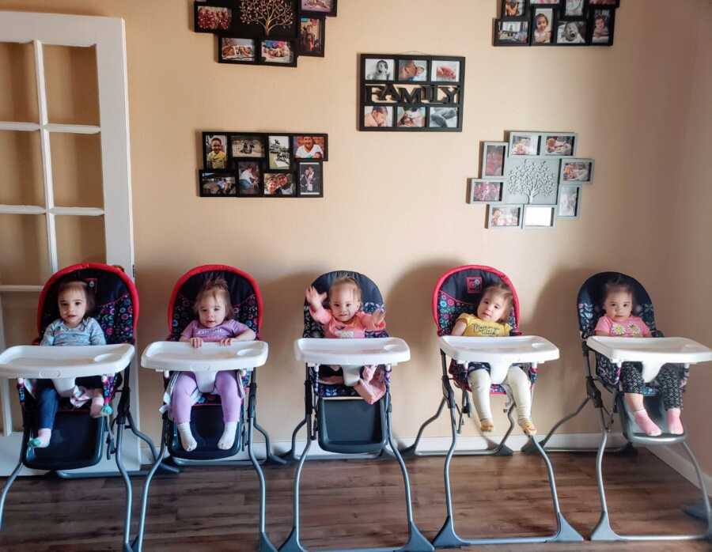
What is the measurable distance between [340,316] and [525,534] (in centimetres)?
126

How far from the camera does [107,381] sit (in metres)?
2.24

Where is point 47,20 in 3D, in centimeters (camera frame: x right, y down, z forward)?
(-138, -114, 245)

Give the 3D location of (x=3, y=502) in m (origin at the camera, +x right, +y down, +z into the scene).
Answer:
(-1.44, 0.92, 2.24)

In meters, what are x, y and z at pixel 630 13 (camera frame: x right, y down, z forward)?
(1.41, -1.35, 2.82)

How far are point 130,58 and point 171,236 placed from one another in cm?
87

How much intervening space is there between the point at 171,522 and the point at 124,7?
2366 mm

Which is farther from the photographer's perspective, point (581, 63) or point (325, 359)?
point (581, 63)

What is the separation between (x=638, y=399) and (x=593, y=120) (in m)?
1.45

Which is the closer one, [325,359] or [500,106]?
[325,359]

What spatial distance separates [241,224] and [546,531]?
202 cm

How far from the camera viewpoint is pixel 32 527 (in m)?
2.37

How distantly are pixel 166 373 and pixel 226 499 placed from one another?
74 cm

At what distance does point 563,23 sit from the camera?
9.15 feet

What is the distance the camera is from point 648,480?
9.36 ft

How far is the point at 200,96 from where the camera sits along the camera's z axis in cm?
267

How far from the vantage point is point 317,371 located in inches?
93.4

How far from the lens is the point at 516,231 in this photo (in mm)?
2953

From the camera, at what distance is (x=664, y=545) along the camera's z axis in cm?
236

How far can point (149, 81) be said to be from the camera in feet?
8.64
